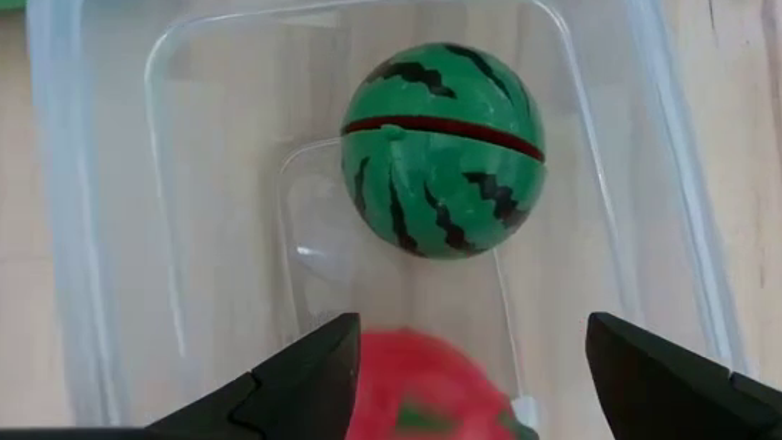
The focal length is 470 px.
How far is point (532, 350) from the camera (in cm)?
17.7
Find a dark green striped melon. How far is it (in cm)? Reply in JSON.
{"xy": [443, 127], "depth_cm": 11.5}
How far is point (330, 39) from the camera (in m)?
0.178
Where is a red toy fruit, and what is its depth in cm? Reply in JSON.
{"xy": [435, 433], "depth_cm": 13.9}
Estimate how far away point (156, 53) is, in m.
0.169
